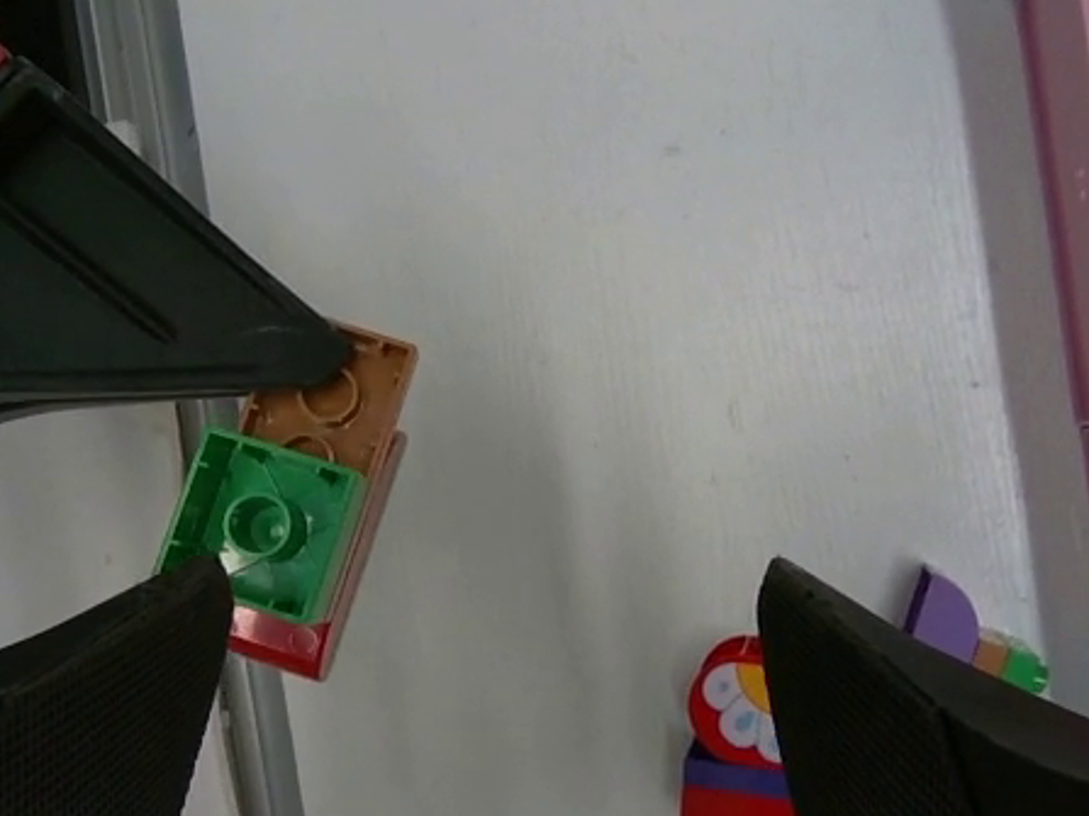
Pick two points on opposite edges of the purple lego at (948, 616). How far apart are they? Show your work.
Actual size ≈ 2.3 cm
Edge pixels: (911, 598), (978, 631)
Apparent size = √((978 - 911)² + (631 - 598)²) = 75 px
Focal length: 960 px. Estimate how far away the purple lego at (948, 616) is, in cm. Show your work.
Depth = focal length · actual size / apparent size = 960 · 2.3 / 75 = 29.4 cm
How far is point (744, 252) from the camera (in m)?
0.354
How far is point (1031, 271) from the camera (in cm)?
32.7
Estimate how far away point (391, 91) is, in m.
0.394
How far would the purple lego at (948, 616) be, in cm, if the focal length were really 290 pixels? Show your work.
Depth = focal length · actual size / apparent size = 290 · 2.3 / 75 = 8.9 cm
